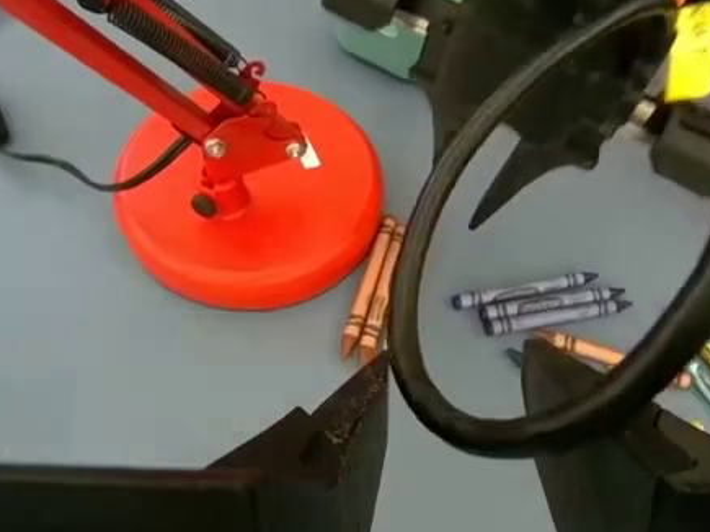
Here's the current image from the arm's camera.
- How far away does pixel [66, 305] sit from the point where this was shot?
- 11.0 in.
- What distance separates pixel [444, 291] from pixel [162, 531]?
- 10.5 in.
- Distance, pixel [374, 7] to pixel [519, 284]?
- 6.6 in.
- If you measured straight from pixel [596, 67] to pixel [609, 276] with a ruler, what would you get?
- 7.4 in.
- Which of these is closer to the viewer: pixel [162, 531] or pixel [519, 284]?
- Pixel [162, 531].
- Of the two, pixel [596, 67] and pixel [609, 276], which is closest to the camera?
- Pixel [596, 67].
